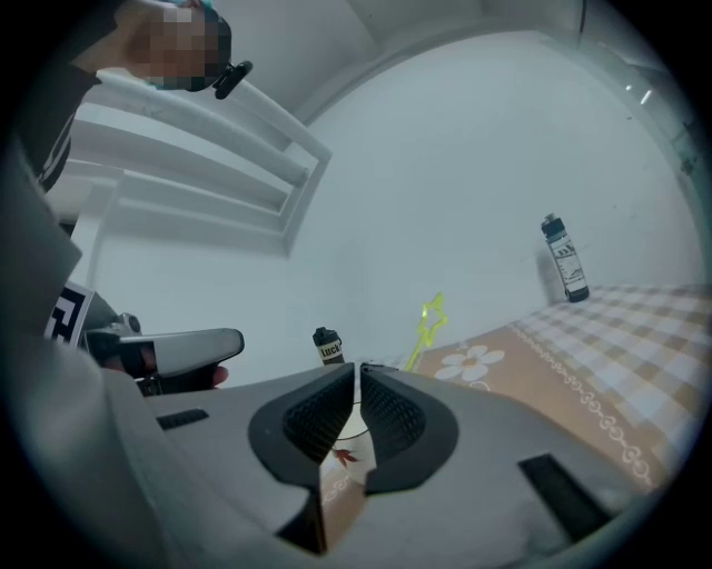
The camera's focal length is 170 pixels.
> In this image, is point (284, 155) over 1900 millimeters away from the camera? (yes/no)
No.
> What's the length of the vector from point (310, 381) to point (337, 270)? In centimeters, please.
About 73.9 centimeters.
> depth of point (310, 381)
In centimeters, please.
Looks like 7.2 centimeters.
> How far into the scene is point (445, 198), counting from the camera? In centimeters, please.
Depth: 56.1 centimeters.
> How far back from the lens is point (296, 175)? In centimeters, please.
Point (296, 175) sits about 90.5 centimeters away.
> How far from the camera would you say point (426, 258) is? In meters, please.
Looks like 0.598 meters.
